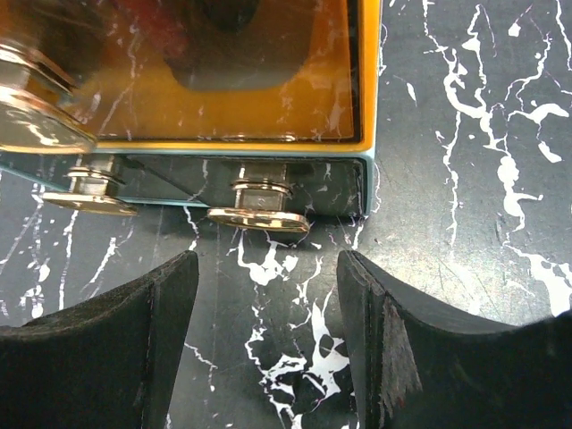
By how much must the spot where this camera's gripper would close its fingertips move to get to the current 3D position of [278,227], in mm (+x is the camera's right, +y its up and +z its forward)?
(5, 13, -10)

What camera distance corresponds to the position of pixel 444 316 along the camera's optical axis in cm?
7.4

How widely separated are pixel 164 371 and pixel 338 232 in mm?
98

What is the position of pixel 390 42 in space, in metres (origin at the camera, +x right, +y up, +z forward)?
(0.056, 0.095, 0.190)

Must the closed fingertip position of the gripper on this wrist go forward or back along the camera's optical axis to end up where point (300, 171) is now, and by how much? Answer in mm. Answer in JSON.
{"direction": "back", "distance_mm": 34}

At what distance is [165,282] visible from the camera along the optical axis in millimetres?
107

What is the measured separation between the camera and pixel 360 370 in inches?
4.45

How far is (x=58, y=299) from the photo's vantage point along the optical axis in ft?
0.640

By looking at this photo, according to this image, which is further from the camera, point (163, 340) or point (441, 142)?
point (441, 142)

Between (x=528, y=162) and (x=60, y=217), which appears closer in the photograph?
(x=528, y=162)

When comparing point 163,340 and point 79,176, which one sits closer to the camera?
point 163,340

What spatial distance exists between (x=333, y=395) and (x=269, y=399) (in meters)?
0.029

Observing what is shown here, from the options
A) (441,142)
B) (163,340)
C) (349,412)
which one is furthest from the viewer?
(441,142)

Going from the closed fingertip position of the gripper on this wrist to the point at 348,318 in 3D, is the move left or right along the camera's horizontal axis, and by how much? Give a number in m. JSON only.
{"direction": "right", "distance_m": 0.031}

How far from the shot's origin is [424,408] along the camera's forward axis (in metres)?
0.069

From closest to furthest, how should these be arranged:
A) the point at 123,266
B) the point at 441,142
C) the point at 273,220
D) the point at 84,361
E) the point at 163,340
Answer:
1. the point at 84,361
2. the point at 163,340
3. the point at 273,220
4. the point at 441,142
5. the point at 123,266

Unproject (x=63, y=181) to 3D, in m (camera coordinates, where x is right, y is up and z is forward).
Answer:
(-0.106, 0.017, 0.165)

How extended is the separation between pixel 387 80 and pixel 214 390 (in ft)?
0.583

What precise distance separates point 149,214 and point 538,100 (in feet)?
0.675

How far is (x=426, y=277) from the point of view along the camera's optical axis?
0.157 meters

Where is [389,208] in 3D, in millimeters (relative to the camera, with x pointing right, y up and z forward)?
(49, 4, 168)

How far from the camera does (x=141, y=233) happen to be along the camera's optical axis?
0.194 meters

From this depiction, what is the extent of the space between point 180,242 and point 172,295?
7.7 centimetres

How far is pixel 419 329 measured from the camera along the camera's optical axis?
6.6 centimetres

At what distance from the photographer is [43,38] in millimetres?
72

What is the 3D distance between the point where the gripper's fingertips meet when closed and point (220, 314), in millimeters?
46

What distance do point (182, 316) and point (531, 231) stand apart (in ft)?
0.492
